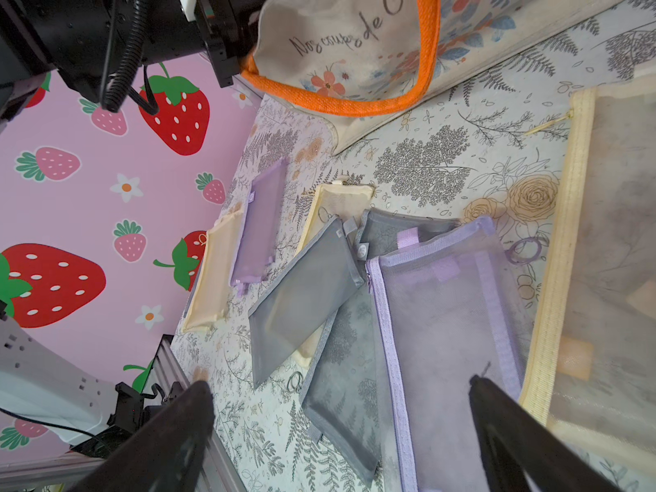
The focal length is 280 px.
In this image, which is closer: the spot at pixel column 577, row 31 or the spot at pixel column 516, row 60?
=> the spot at pixel column 577, row 31
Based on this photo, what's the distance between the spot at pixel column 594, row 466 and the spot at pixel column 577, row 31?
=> 31.3cm
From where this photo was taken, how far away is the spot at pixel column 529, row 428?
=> 6.9cm
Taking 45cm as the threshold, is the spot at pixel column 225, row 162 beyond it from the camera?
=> yes
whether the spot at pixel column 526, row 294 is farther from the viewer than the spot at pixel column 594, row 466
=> yes
